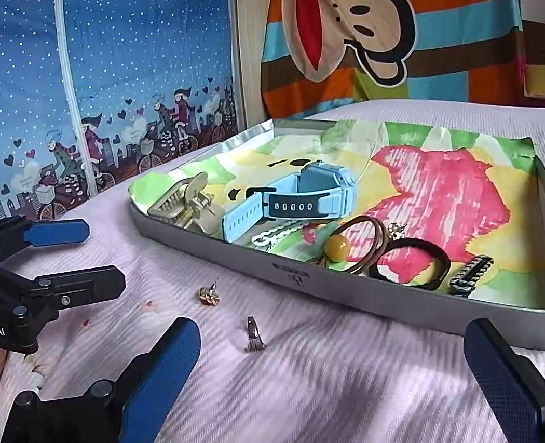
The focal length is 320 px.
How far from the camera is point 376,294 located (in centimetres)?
15.6

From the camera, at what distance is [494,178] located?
257mm

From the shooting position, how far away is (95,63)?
0.764 metres

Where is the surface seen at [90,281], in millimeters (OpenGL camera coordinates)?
(-98, -30, -147)

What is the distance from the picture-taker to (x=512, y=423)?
0.178 ft

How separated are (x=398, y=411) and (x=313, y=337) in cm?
6.5

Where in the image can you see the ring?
(255, 337)

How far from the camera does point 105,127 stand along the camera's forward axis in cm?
83.2

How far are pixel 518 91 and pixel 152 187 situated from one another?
133.1cm

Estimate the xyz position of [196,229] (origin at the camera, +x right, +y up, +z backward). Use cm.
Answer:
(-6.4, -0.6, -26.4)

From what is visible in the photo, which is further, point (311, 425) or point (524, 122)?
point (524, 122)

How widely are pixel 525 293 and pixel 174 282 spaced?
23.9 cm

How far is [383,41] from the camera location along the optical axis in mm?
1294

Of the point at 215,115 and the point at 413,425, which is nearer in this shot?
the point at 413,425

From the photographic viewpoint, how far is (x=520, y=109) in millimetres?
420

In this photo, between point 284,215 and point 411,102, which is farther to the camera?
point 411,102

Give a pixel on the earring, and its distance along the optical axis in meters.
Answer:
[209, 294], 0.208 meters

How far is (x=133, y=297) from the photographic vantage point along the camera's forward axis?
0.664 ft

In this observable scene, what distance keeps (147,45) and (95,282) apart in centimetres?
101.5
